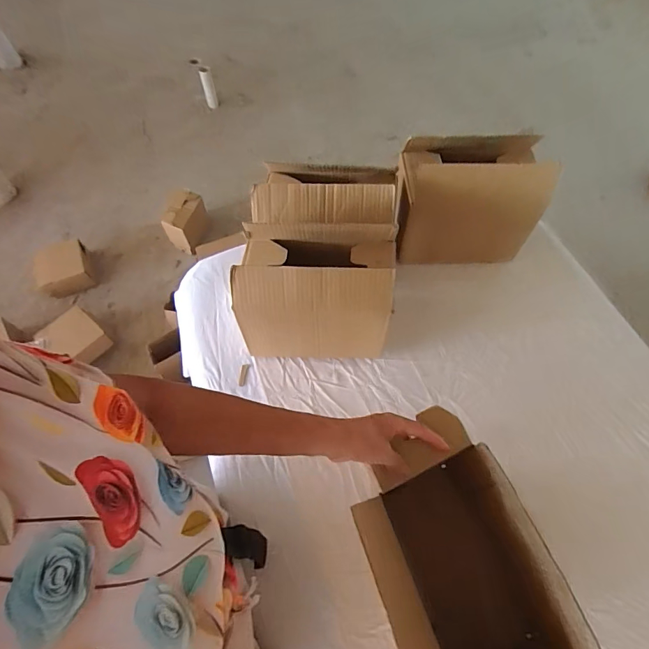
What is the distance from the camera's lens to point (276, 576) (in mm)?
580

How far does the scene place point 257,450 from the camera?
41.4 cm

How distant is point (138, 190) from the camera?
5.961 feet

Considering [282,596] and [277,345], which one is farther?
[277,345]

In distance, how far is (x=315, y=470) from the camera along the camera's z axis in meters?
0.621

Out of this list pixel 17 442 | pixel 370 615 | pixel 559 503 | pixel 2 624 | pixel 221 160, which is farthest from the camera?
pixel 221 160

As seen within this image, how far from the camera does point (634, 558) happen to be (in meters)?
0.572

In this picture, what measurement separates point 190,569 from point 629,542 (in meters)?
0.628

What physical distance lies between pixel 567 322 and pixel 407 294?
290mm

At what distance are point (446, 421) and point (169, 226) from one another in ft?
4.437

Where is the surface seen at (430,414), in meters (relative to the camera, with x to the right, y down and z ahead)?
(0.126, 0.106, 0.481)

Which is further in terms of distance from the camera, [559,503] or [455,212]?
[455,212]

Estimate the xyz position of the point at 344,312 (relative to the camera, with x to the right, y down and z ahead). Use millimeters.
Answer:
(28, -17, 579)

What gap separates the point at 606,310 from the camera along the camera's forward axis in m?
0.747

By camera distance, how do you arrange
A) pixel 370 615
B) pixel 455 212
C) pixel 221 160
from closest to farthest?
1. pixel 370 615
2. pixel 455 212
3. pixel 221 160

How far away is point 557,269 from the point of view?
2.523 feet

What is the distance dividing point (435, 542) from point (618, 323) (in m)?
0.520

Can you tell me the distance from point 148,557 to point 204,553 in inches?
2.42

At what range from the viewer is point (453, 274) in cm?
79.3

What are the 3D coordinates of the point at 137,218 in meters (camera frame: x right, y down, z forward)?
(-0.825, -0.470, 1.793)

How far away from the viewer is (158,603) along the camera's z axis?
0.797 ft

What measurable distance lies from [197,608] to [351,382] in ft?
1.540

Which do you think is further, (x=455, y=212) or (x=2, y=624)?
(x=455, y=212)
